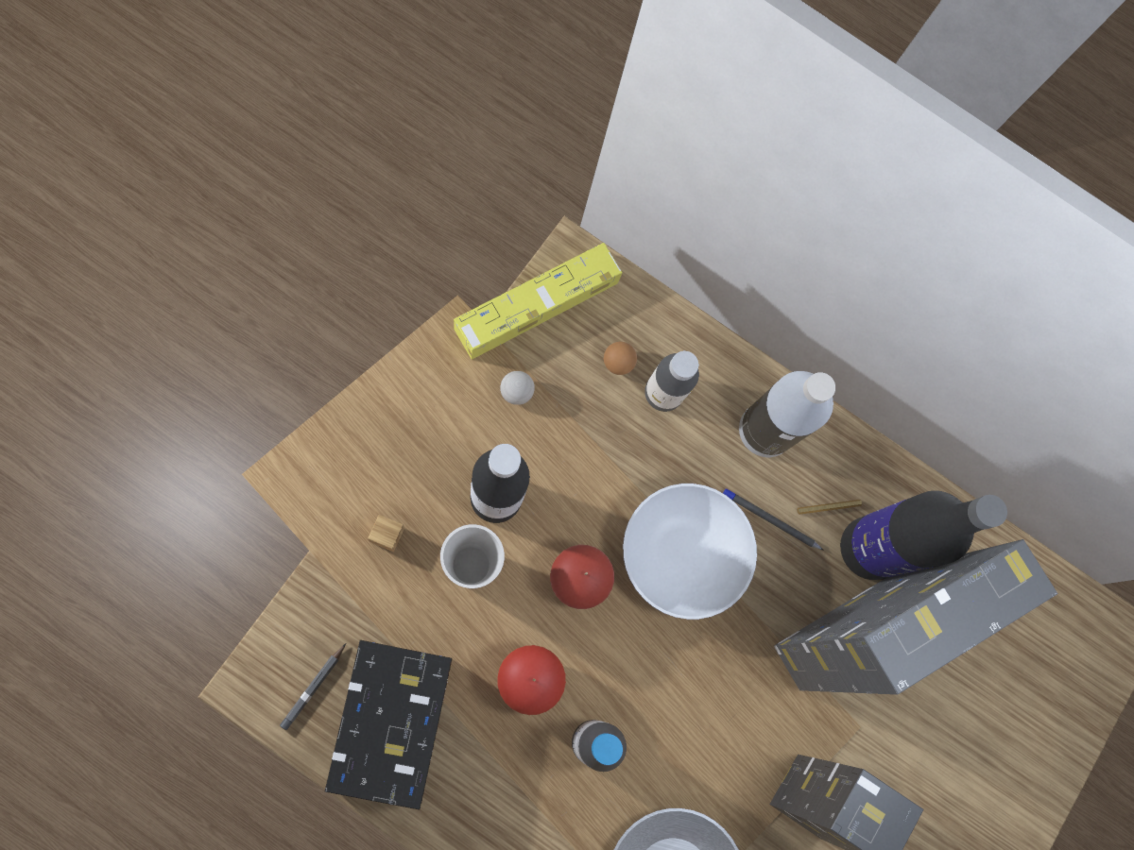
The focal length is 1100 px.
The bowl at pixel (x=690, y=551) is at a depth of 4 ft.
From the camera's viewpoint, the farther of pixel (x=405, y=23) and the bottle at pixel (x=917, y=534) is pixel (x=405, y=23).
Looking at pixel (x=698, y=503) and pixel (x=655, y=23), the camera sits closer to pixel (x=655, y=23).
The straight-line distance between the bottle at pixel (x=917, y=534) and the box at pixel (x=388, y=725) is 2 ft.
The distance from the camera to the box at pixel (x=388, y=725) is 4 ft.
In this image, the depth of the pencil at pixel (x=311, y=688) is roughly 4 ft.
